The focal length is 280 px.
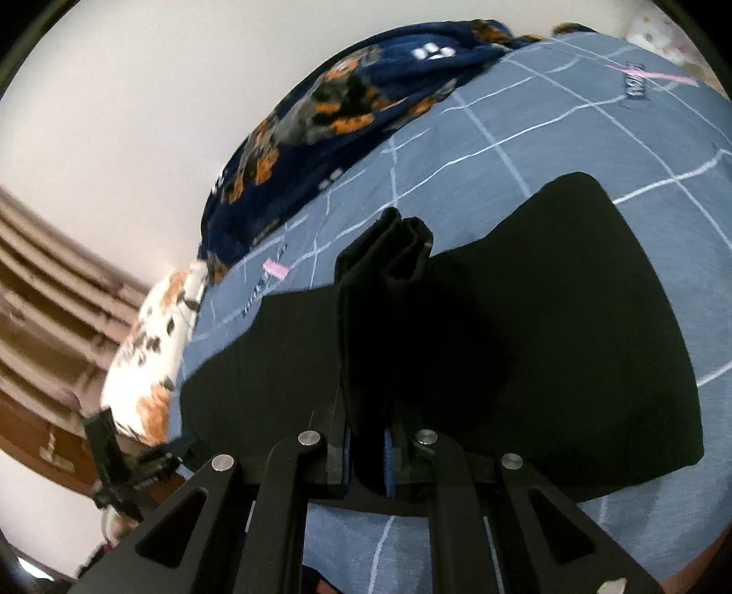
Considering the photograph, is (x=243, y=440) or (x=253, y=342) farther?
(x=253, y=342)

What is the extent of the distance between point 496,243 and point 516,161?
3.79 inches

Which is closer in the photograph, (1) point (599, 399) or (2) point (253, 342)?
(1) point (599, 399)

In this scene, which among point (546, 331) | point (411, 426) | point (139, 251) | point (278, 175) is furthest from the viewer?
point (139, 251)

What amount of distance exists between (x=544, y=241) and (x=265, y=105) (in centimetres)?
60.7

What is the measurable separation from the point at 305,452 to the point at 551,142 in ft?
0.897

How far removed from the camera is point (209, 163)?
572mm

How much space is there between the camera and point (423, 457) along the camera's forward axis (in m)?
0.073

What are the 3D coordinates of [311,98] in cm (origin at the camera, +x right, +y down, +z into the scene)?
(-8.5, -34.2, 35.5)

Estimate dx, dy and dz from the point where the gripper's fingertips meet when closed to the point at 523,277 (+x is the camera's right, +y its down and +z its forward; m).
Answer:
(0.090, -0.055, 0.013)

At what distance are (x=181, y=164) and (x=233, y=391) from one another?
639mm

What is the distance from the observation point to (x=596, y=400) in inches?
3.48

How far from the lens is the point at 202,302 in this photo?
0.741 m

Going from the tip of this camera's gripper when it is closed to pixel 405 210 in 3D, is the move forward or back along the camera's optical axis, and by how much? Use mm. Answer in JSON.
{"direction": "forward", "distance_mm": 133}

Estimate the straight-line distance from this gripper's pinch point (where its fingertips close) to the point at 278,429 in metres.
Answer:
0.144

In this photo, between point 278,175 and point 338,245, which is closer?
point 338,245

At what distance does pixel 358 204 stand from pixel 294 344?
188 mm

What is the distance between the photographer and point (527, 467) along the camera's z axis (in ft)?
0.200

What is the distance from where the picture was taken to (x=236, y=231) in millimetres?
528

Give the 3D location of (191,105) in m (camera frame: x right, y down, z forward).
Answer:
(-0.400, -0.474, 0.431)

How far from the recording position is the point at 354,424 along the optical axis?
86 mm

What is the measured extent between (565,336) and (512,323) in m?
0.031

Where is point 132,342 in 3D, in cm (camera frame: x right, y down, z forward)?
(-78.7, 10.9, 71.6)

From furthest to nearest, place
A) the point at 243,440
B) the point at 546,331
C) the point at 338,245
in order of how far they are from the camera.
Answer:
the point at 338,245, the point at 243,440, the point at 546,331

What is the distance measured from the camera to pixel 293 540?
0.140 ft

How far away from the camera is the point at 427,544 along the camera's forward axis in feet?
0.362

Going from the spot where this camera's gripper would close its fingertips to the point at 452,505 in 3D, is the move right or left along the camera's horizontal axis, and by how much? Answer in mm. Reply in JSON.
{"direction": "right", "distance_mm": 19}
